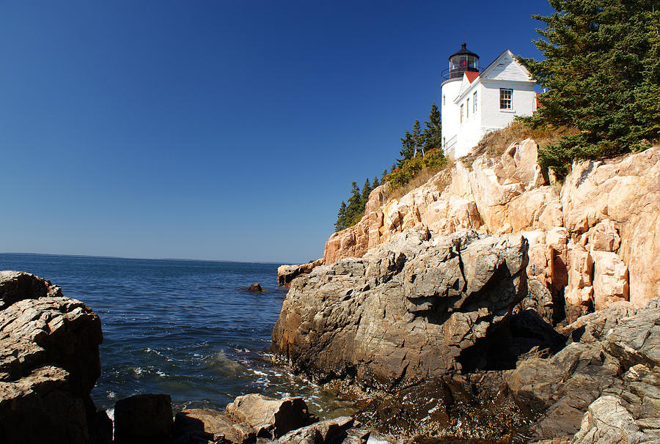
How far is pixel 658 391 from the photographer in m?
6.67

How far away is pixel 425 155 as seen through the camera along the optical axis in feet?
115

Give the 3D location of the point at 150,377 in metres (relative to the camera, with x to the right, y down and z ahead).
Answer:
(-5.77, 5.02, 11.66)

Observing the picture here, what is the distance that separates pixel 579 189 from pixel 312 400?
13482 millimetres

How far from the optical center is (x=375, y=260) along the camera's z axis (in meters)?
12.6

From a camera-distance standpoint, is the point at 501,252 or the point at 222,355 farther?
the point at 222,355

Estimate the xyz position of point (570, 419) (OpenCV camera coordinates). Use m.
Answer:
(4.84, 3.98, 7.29)

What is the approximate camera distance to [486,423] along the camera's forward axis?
807 cm

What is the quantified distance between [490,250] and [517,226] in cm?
938

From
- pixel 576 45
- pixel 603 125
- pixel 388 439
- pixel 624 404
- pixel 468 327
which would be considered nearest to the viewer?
pixel 624 404

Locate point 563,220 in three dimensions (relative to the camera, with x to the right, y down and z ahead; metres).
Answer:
(10.05, -0.08, 15.59)

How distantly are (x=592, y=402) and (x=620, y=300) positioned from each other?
23.2 ft

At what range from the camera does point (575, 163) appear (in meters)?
16.4

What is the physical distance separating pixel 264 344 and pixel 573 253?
43.4 feet

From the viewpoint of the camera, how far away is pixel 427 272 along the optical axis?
1027cm

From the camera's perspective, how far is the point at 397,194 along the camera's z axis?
34344 millimetres

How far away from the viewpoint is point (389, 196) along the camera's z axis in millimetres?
36312

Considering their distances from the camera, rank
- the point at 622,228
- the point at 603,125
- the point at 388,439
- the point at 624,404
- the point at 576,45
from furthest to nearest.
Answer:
the point at 576,45, the point at 603,125, the point at 622,228, the point at 388,439, the point at 624,404

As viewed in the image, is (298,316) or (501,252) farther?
(298,316)

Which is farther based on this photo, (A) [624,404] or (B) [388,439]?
(B) [388,439]

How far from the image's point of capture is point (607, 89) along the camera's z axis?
16.4 meters

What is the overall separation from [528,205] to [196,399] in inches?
649

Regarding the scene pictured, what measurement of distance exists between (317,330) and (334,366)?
1.33 metres
